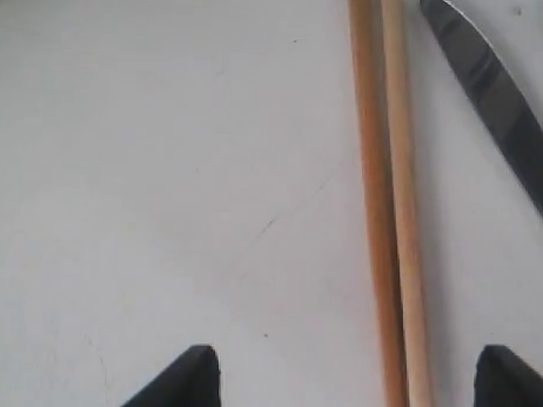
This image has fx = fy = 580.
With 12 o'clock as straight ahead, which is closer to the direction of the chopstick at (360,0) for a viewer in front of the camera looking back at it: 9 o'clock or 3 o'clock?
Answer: 9 o'clock
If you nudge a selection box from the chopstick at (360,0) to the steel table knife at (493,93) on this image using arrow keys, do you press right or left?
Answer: right
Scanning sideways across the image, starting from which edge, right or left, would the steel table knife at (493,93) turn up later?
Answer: left
